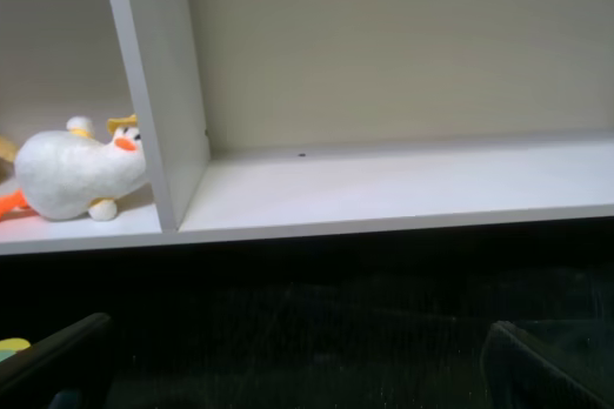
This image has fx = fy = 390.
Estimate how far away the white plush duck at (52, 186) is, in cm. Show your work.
Physical span ≈ 7.5 cm
Endpoints: (49, 132), (54, 219)
Span in the image = √((54 - 49)² + (219 - 132)²) = 87 px
Depth = focal length · physical span / span in the image = 390 · 7.5 / 87 = 33.6 cm
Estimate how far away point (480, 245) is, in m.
0.43
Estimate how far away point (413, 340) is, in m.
0.32
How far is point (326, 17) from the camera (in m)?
0.42
